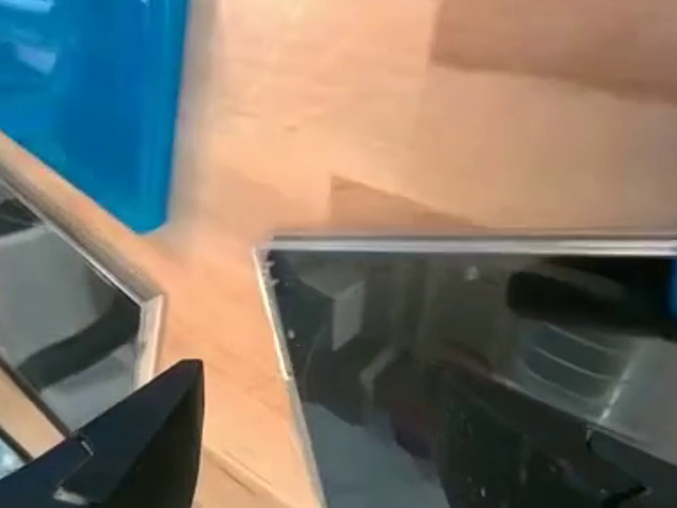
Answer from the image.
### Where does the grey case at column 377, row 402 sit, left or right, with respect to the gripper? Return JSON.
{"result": "right"}

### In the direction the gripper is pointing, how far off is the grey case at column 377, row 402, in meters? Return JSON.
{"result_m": 0.049}

